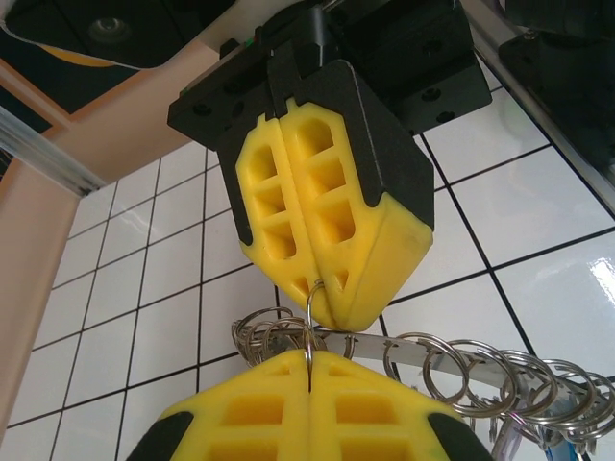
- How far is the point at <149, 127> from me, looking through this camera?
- around 0.704 m
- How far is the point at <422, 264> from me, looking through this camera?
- around 0.346 m
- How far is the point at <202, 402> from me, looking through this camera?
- around 0.067 m
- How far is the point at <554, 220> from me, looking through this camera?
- around 0.314 m
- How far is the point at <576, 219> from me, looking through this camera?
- around 0.307 m
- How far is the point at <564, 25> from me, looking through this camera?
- around 0.286 m
